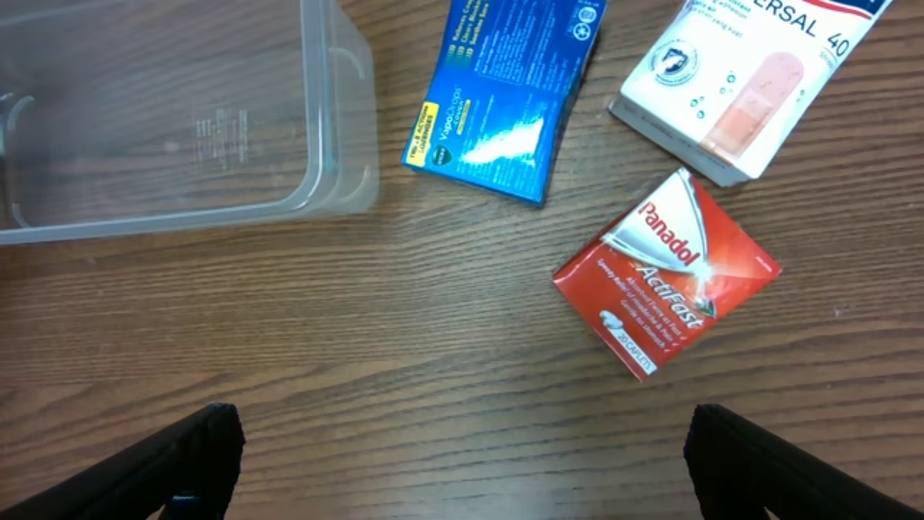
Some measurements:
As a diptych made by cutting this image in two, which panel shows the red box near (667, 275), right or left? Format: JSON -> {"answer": "right"}
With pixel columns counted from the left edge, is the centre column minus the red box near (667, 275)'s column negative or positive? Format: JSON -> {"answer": "negative"}
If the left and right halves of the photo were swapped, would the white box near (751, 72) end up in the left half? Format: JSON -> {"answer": "yes"}
